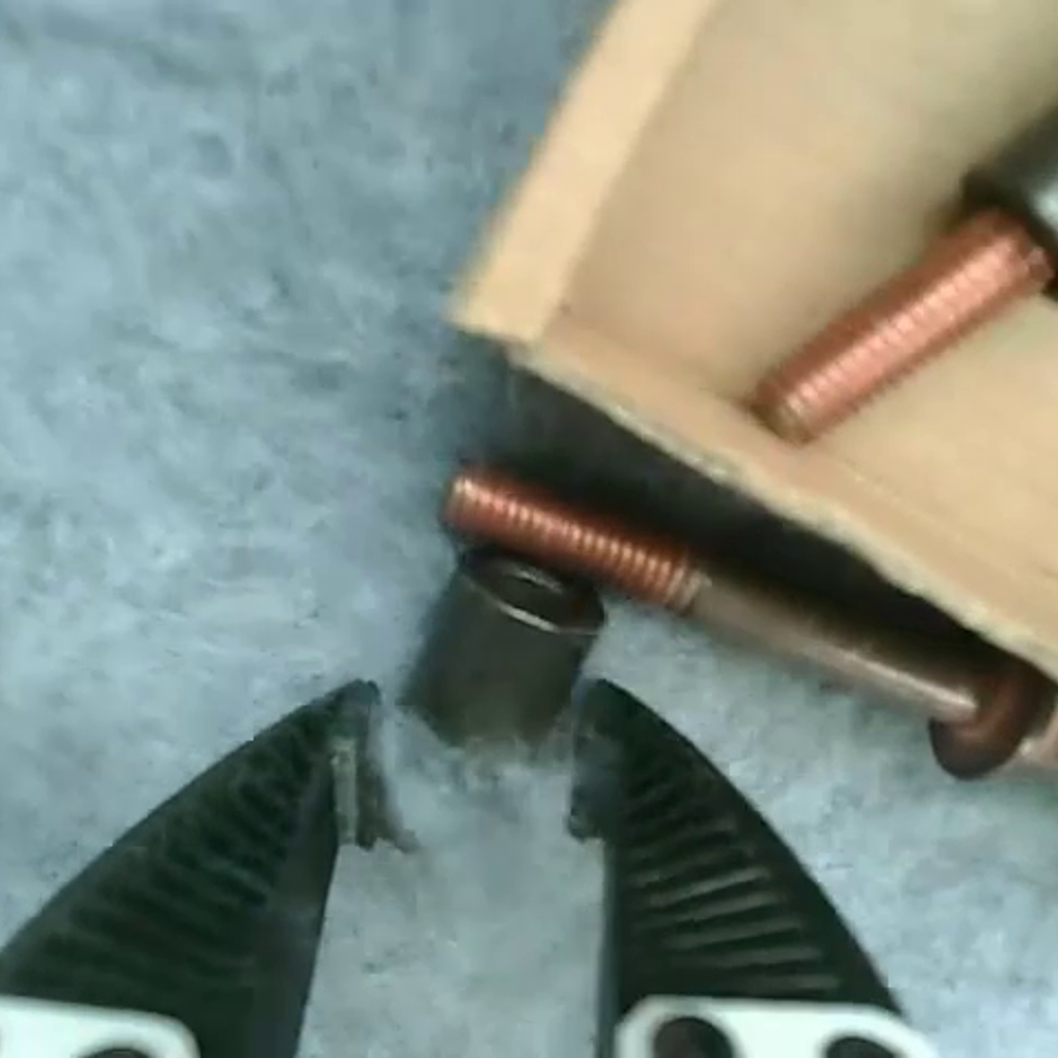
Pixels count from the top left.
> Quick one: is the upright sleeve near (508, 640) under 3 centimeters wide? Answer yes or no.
yes
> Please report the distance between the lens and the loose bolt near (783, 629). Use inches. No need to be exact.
4 inches
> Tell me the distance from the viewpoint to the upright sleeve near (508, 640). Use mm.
108 millimeters
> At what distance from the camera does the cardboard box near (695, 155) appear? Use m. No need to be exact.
0.10 meters
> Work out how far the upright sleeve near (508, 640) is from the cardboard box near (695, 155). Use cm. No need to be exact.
5 centimeters
